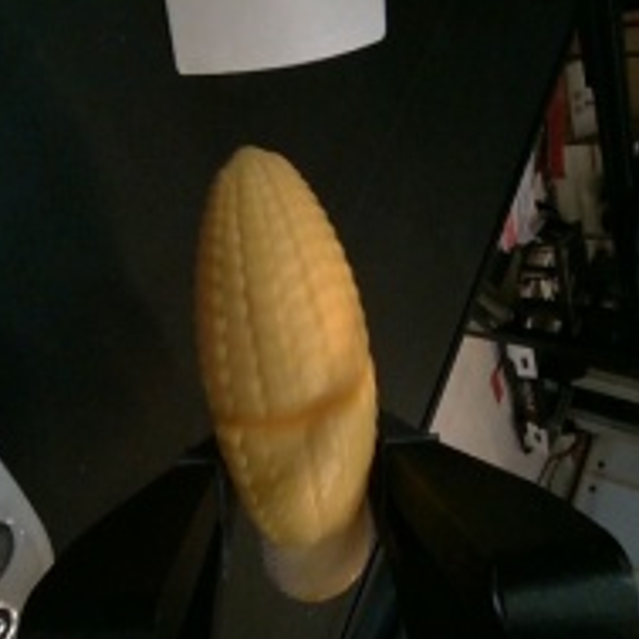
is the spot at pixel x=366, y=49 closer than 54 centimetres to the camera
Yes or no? Yes.
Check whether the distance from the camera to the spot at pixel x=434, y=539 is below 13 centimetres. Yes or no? Yes.
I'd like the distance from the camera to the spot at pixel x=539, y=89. 37.9 centimetres.
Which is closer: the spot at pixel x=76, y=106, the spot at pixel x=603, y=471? The spot at pixel x=76, y=106.
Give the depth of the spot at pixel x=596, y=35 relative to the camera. 41.9 centimetres.
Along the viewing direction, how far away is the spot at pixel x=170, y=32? 16.2 centimetres.
